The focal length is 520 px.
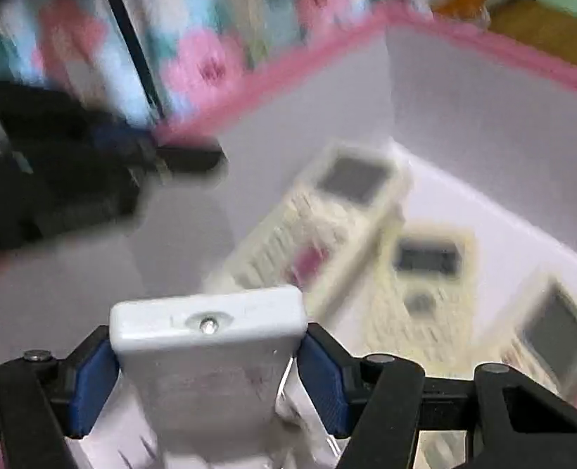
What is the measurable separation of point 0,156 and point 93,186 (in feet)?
0.115

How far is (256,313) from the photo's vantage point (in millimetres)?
120

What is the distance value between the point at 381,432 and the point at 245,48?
35.11 inches

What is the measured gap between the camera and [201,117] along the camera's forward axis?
24.6cm

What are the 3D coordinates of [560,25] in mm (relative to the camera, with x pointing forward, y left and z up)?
(1837, -1157, 833)

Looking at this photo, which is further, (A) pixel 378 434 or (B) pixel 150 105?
(B) pixel 150 105

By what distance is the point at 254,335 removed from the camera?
118 millimetres

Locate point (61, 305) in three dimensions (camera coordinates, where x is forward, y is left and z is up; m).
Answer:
(0.239, 0.111, -0.036)

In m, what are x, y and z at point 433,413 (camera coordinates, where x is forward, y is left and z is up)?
(0.091, -0.028, -0.033)

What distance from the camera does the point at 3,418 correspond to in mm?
68

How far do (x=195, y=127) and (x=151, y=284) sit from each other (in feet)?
0.299

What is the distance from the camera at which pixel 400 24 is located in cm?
28.9

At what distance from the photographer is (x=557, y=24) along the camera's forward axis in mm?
1851

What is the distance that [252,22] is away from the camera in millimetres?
919

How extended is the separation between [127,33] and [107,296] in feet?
2.140

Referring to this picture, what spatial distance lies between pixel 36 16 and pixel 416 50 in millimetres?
647

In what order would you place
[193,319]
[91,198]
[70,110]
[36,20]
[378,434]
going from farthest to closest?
[36,20] → [70,110] → [91,198] → [193,319] → [378,434]

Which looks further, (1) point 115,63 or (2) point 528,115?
(1) point 115,63

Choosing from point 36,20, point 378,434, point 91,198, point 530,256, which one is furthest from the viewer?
point 36,20

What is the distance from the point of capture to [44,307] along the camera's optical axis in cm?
23.2

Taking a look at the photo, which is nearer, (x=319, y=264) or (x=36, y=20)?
(x=319, y=264)

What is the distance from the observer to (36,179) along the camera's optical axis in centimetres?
15.8

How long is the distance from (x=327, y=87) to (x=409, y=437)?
0.824ft
